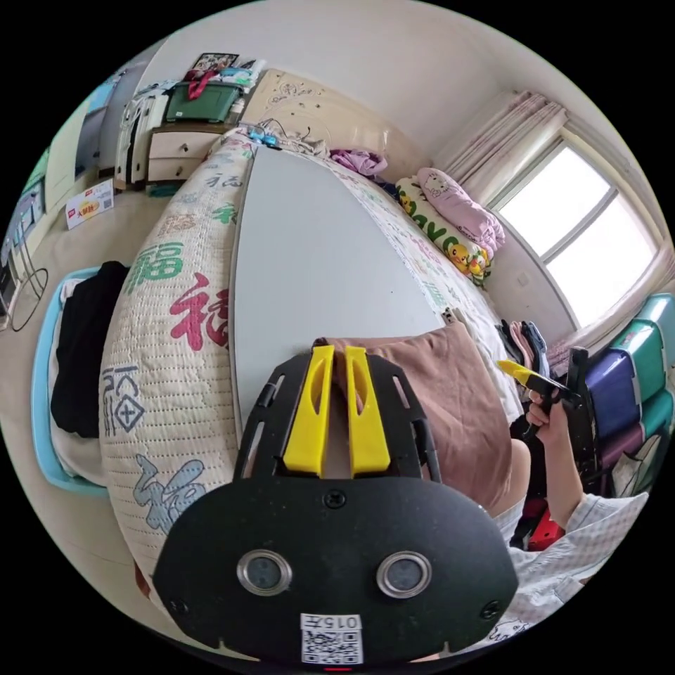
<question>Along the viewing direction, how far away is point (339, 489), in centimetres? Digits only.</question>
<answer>4.8</answer>
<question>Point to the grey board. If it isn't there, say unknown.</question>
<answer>(309, 266)</answer>
